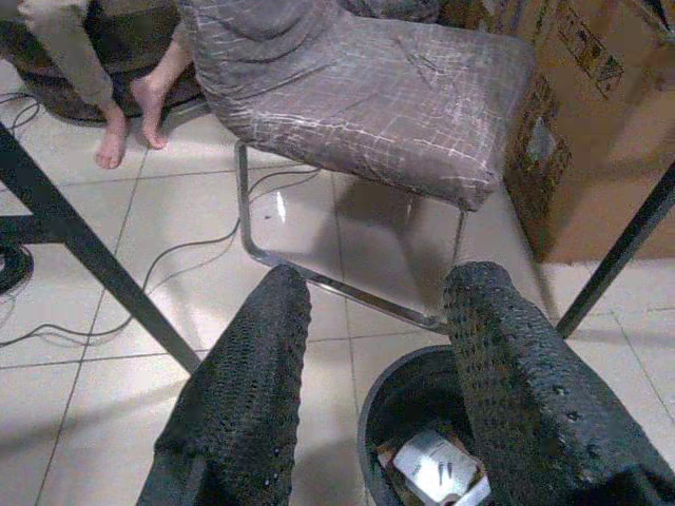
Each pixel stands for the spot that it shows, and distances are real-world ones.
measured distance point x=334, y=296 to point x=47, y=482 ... 60 centimeters
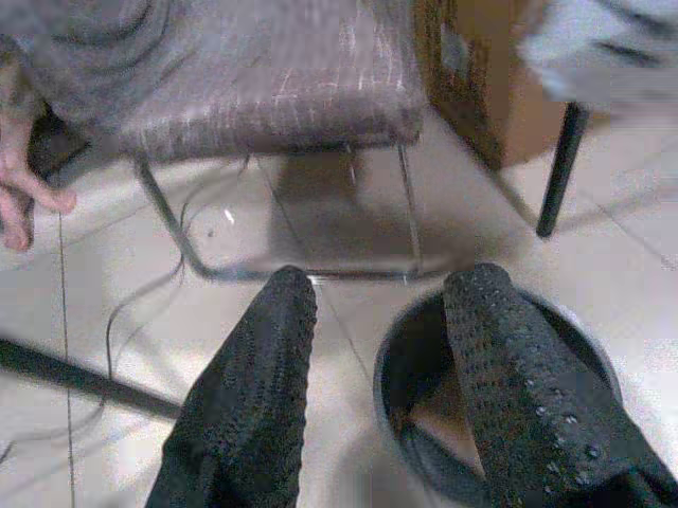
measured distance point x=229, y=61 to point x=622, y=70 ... 51 centimeters
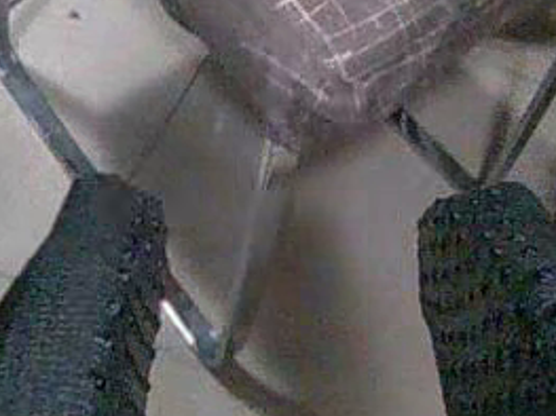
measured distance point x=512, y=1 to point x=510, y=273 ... 51 centimeters
